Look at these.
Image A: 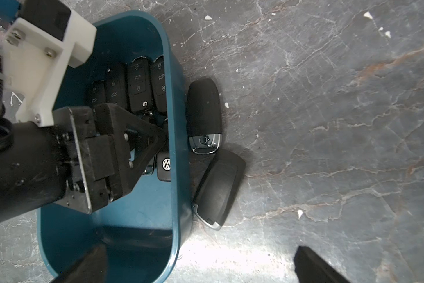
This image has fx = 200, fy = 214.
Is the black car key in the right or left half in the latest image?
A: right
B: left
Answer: B: left
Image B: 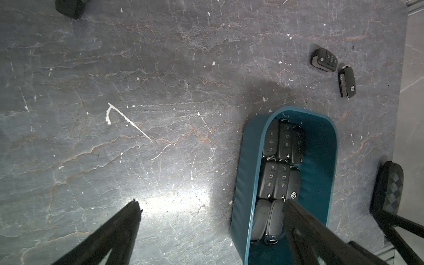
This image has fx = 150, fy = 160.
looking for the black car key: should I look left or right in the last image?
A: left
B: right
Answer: B: right
